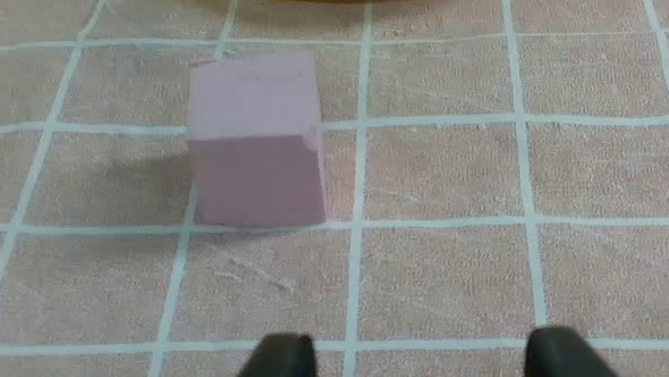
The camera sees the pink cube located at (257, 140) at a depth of 10.3 in.
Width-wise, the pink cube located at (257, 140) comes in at 1.3 in.
